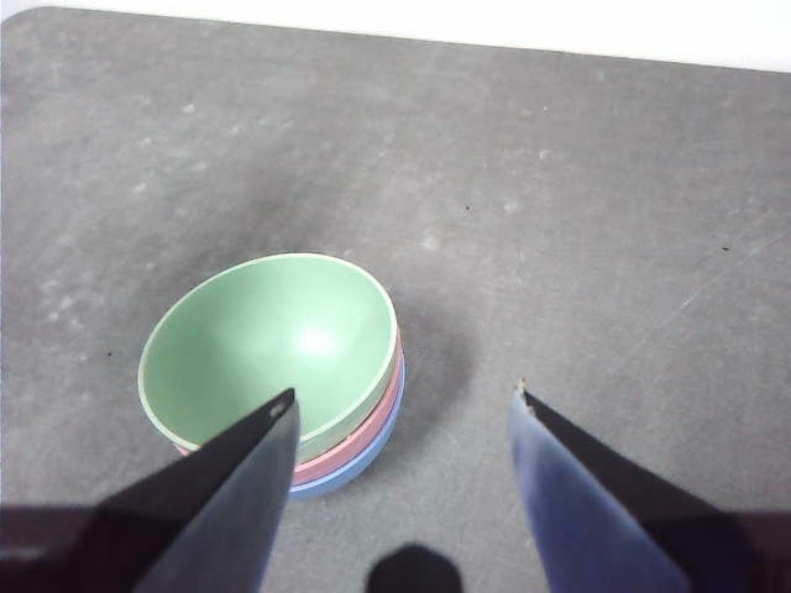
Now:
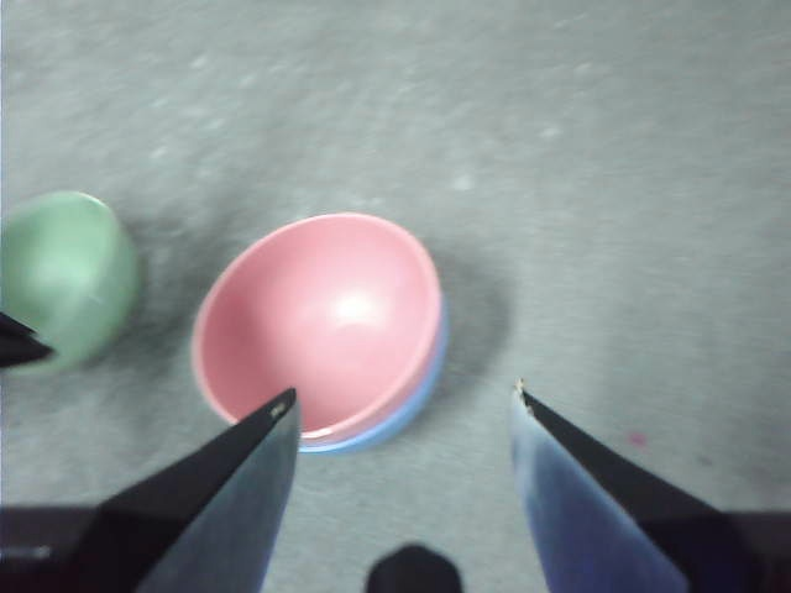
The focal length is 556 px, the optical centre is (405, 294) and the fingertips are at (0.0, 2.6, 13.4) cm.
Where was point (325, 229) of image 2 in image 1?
[293, 265]
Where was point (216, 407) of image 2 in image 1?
[169, 436]
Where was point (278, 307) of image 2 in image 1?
[238, 334]
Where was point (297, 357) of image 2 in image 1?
[252, 386]
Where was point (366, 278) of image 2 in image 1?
[329, 313]
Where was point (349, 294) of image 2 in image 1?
[310, 327]
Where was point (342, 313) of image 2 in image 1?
[302, 344]
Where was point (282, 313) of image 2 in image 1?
[241, 341]
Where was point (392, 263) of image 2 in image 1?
[355, 301]
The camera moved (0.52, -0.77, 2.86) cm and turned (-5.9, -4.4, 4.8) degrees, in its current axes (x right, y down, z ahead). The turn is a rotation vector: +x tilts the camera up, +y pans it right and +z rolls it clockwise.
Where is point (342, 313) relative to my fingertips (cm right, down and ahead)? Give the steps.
In image 1: (302, 344)
Lens distortion: small, but the shift is too small to rely on once the turn is undone
Depth ≈ 39.9 cm
Right of the camera = (x - centre x) × depth / focal length = (342 - 405) × 39.9 / 556 = -4.5 cm
Down from the camera = (y - centre y) × depth / focal length = (313 - 294) × 39.9 / 556 = 1.4 cm
From the fingertips = (right, down, depth) - fingertips = (-4.5, 1.4, 39.9) - (0.0, 2.6, 13.4) = (-4.5, -1.2, 26.5) cm
Between the fingers? no
